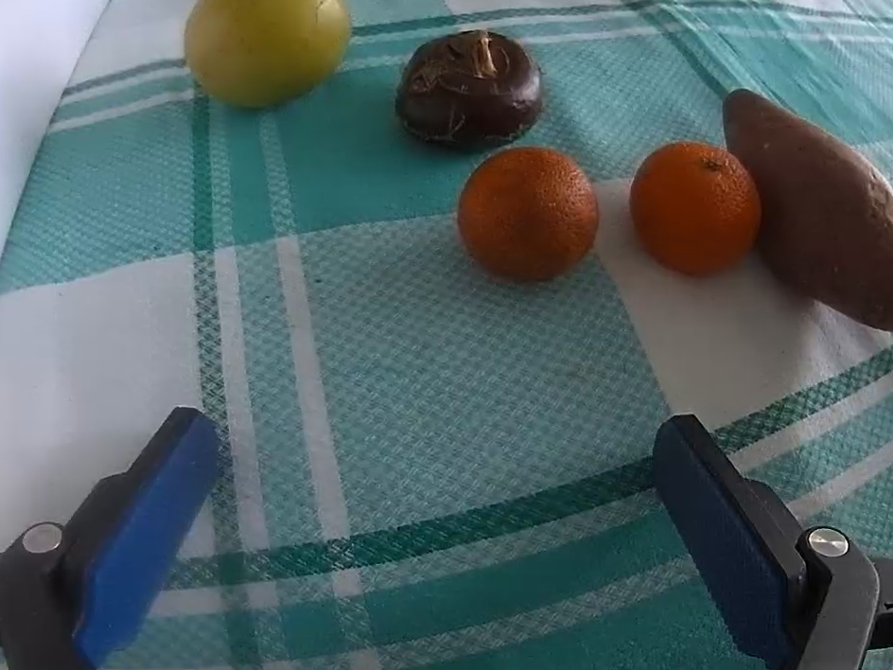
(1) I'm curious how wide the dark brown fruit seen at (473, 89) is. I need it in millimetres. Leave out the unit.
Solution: 41
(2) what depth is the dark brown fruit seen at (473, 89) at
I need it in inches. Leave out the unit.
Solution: 6.1
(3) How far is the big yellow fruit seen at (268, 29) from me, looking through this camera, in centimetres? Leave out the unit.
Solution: 15.6
